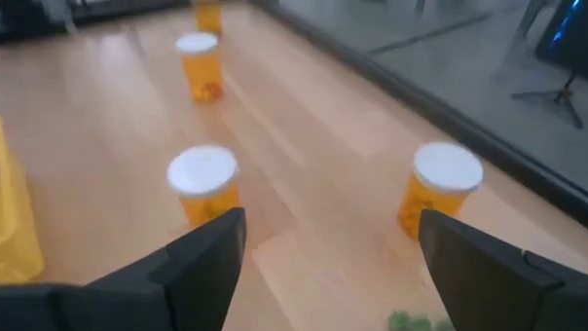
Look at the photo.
* **lateral move to align with the mid-table bottle at pixel (203,185) (metres; positive means right):** -0.07
* **the mid-table bottle at pixel (203,185) distance along gripper axis (metres):** 0.08
